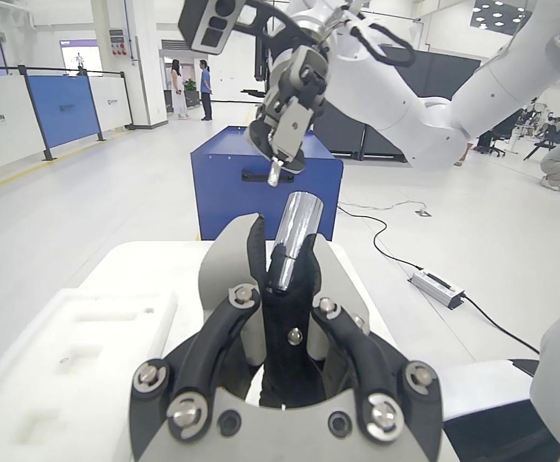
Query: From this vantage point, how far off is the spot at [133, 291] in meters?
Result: In camera coordinates, the spot at [133, 291] has a depth of 0.472 m.
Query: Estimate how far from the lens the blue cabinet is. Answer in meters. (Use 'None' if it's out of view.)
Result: From where the picture was taken, the blue cabinet is about 0.710 m away.
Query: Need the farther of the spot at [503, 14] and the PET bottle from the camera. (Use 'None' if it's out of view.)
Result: None
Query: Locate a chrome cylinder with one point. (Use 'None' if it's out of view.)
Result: [296, 233]
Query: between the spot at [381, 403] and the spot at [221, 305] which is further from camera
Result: Between the spot at [381, 403] and the spot at [221, 305], the greater distance from the camera belongs to the spot at [221, 305].
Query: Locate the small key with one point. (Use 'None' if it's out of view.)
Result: None
